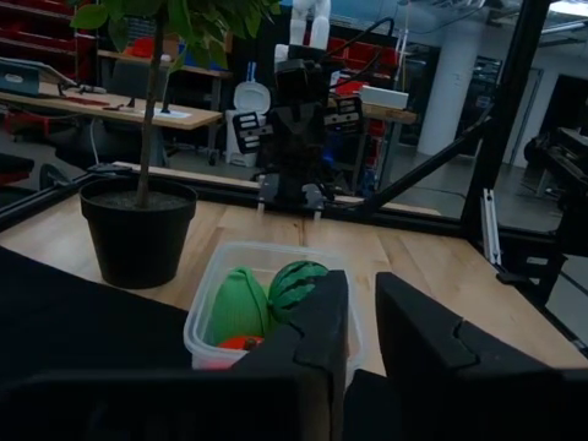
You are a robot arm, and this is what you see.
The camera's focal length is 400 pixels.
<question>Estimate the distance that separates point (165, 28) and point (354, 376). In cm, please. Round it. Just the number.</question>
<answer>37</answer>
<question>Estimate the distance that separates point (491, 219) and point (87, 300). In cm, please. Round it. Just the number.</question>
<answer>68</answer>
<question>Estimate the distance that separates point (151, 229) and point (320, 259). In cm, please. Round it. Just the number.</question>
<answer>18</answer>
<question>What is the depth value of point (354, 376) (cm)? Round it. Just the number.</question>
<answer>37</answer>
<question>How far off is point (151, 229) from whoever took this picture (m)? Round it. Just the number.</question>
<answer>0.43</answer>
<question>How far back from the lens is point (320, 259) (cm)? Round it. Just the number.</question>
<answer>41</answer>
